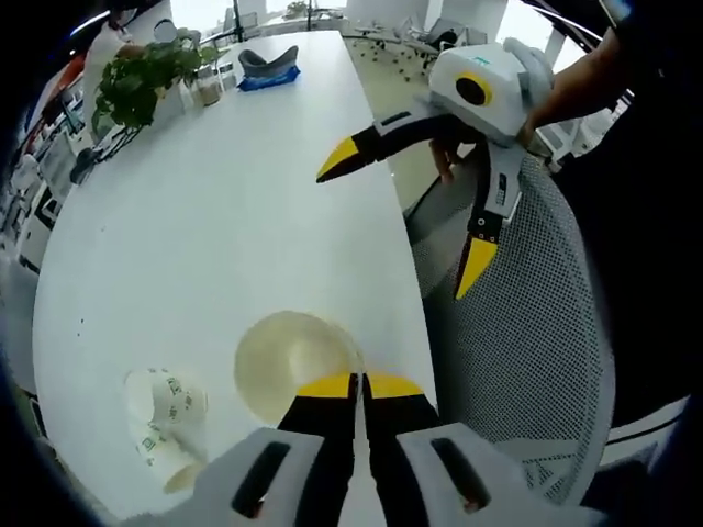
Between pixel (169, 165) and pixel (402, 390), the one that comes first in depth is pixel (402, 390).
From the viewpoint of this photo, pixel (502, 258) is 21.8 centimetres away.
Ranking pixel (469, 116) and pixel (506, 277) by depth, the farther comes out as pixel (506, 277).
